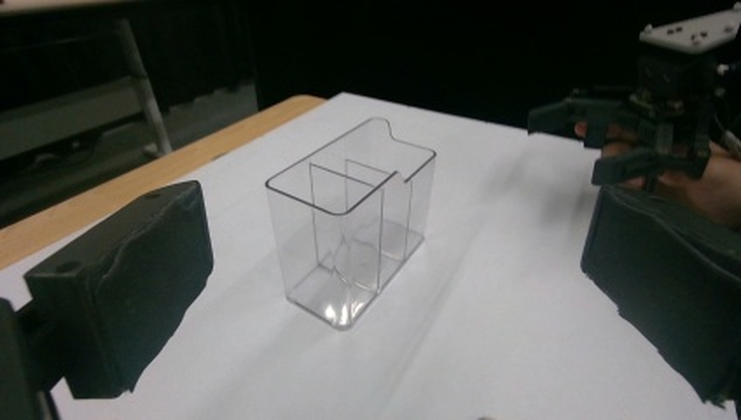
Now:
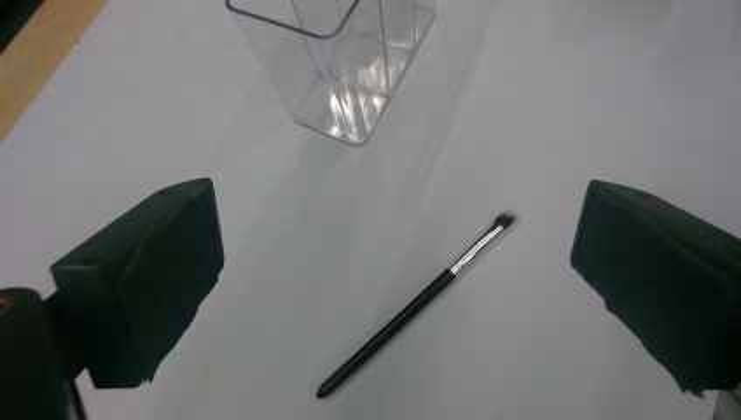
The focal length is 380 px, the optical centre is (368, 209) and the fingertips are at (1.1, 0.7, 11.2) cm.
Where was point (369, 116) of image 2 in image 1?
[356, 306]
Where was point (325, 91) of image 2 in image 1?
[322, 278]
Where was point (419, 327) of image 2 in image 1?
out of view
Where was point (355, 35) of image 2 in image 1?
[357, 242]
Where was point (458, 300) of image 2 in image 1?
out of view
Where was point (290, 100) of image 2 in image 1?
[289, 280]
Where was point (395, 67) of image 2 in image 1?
[386, 271]
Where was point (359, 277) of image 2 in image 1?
out of view
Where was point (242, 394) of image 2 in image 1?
out of view
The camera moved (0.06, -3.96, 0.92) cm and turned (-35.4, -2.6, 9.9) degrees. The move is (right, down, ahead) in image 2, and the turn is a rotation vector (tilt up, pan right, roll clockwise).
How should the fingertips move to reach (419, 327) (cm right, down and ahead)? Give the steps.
In image 1: out of view, so can't triangulate
Estimated depth ≈ 21.6 cm
Right of the camera = (x - centre x) * depth / focal length = (419 - 368) * 21.6 / 380 = 2.9 cm
Down from the camera = (y - centre y) * depth / focal length = (327 - 209) * 21.6 / 380 = 6.7 cm
Offset = (right, down, depth) - fingertips = (2.9, 6.7, 21.6) - (1.1, 0.7, 11.2) = (1.8, 6.0, 10.4) cm
Between the fingers? no
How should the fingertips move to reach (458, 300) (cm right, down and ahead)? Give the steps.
In image 1: out of view, so can't triangulate
Estimated depth ≈ 21.7 cm
Right of the camera = (x - centre x) * depth / focal length = (458 - 368) * 21.7 / 380 = 5.1 cm
Down from the camera = (y - centre y) * depth / focal length = (300 - 209) * 21.7 / 380 = 5.2 cm
Offset = (right, down, depth) - fingertips = (5.1, 5.2, 21.7) - (1.1, 0.7, 11.2) = (4.0, 4.5, 10.5) cm
Between the fingers? no
